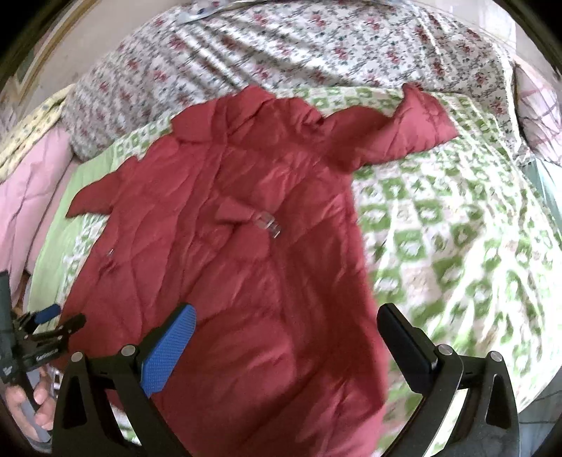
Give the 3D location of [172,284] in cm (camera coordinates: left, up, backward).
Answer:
(13.0, -5.1, -22.3)

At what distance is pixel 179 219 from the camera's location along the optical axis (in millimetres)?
277

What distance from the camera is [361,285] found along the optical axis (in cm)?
15.5

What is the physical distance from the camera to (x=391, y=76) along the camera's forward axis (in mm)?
359

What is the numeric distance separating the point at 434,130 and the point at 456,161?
0.055m

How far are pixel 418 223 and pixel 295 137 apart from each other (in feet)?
0.649

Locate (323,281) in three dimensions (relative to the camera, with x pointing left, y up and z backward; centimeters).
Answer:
(-3.2, -3.4, -17.5)

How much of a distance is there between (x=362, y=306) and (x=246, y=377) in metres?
0.101

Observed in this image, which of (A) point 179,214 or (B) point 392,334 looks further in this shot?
(A) point 179,214

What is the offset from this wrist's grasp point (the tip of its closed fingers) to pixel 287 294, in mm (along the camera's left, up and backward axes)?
(-1, -9, -51)

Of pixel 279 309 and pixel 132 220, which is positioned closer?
pixel 279 309

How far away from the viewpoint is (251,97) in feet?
1.144

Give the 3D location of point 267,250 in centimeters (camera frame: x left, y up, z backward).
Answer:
(1.7, -1.0, -20.9)

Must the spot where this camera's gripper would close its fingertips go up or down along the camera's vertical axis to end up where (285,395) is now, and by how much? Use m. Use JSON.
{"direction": "down", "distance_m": 0.074}

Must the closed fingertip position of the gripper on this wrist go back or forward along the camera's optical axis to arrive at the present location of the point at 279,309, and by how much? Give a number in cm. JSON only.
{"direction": "forward", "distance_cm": 4.4}

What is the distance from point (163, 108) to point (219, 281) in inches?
20.83

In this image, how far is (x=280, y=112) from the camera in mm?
314

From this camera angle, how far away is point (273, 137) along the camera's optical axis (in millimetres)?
297

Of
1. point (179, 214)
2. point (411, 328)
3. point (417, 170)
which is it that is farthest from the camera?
point (179, 214)

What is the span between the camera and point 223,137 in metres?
0.372

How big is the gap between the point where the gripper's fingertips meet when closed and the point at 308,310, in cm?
4.6

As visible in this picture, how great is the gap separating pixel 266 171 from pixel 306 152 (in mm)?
55

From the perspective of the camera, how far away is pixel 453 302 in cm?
14.0

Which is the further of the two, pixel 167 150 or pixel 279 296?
pixel 167 150

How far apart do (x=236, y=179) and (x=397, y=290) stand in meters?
0.233

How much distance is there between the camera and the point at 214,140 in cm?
38.5

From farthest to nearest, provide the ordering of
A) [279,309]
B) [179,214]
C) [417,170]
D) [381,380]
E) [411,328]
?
[179,214] > [417,170] > [279,309] > [381,380] > [411,328]
